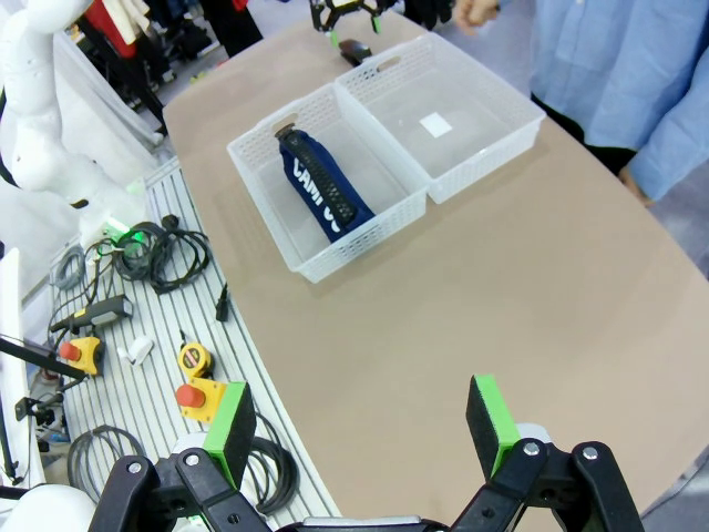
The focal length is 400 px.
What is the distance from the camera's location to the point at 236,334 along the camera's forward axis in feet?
2.397

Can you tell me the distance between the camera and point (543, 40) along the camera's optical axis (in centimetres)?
56.1

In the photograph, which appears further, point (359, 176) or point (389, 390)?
point (359, 176)

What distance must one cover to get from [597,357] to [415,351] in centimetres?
23.6

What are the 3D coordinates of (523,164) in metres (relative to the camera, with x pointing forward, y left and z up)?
(0.570, -0.259, 0.168)

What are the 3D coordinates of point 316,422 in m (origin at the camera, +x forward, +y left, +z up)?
(0.492, 0.050, -0.192)

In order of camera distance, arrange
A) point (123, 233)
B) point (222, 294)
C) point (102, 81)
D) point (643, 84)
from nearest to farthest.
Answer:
point (643, 84) < point (222, 294) < point (123, 233) < point (102, 81)

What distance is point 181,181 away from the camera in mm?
941

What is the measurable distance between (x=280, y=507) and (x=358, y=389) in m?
0.269

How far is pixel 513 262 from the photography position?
51.3 cm

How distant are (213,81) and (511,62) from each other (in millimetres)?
1732

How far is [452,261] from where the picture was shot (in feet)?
1.759

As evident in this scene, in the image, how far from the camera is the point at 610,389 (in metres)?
0.414

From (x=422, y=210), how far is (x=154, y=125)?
101.54 inches

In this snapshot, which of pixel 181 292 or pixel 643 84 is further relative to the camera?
pixel 181 292

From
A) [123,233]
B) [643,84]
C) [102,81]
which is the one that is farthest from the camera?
[102,81]

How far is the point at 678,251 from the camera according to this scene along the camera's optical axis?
45.0cm

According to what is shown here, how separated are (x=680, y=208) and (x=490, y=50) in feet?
4.436

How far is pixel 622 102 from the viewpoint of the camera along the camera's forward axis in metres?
0.490

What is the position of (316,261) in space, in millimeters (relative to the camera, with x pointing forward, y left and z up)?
(509, 49, 16)

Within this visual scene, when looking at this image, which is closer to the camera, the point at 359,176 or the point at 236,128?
the point at 359,176

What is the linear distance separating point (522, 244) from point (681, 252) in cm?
25.7

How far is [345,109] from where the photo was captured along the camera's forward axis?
25.90 inches
